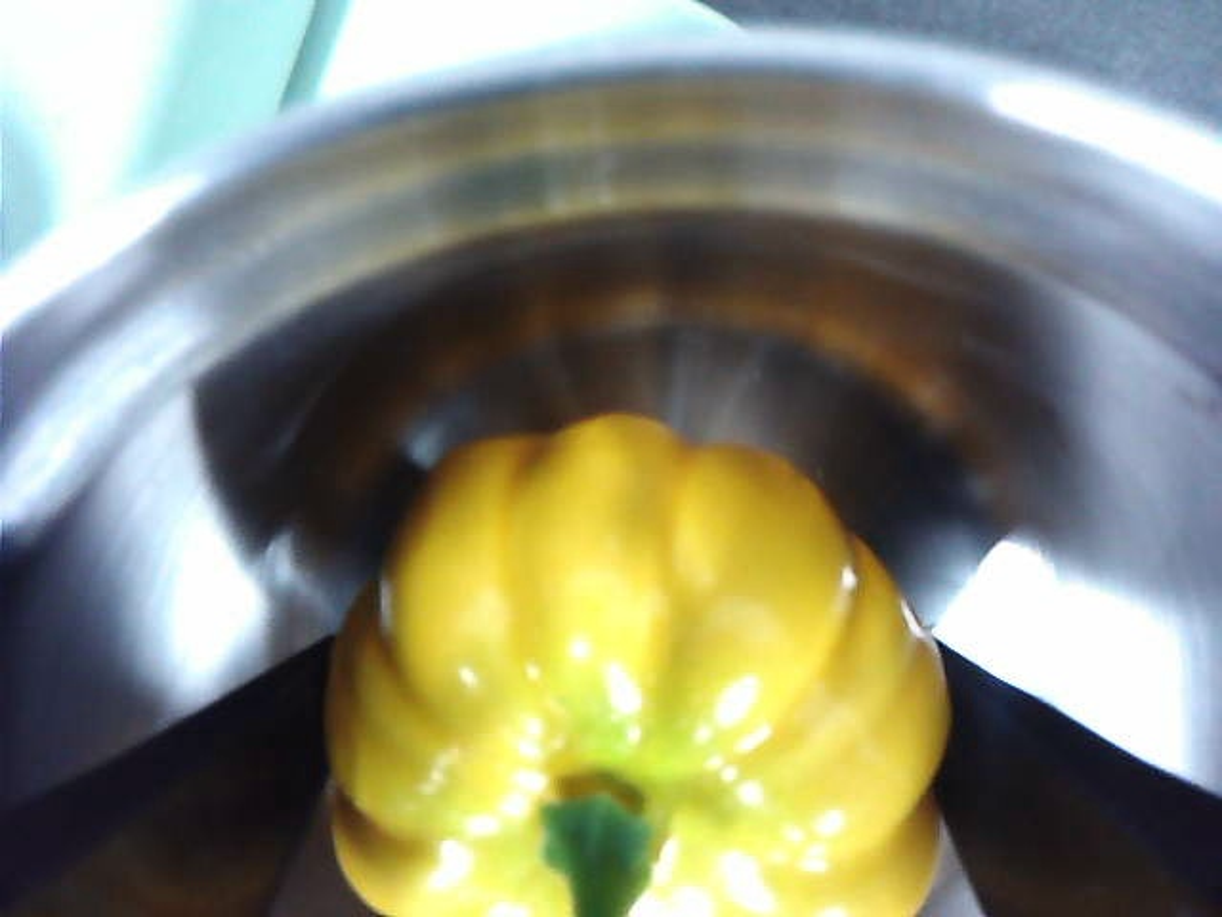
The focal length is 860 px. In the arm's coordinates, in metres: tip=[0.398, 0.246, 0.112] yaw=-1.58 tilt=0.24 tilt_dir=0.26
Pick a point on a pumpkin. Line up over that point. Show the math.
Pumpkin: at (636, 667)
Going straight down, the gripper lands at: (632, 663)
Gap right in the picture ≈ 0.003 m
Gap up in the picture ≈ 0.017 m
Picture right, in the arm's axes = (cos(yaw), sin(yaw)) = (cos(-1.58), sin(-1.58)) = (-0.009, -1.000)
Picture up, in the arm's axes = (-sin(yaw), cos(yaw)) = (1.000, -0.009)
Move = gap right × picture right + gap up × picture up = 0.003 × (-0.009, -1.000) + 0.017 × (1.000, -0.009) = (0.017, -0.003) m
Goal = tip + move = (0.398, 0.246) + (0.017, -0.003) = (0.415, 0.243) m
Distance to move = √(0.017² + (-0.003)²) = 0.017 m
Lined up already (within 0.02 m)? 0.017 < 0.02, so yes
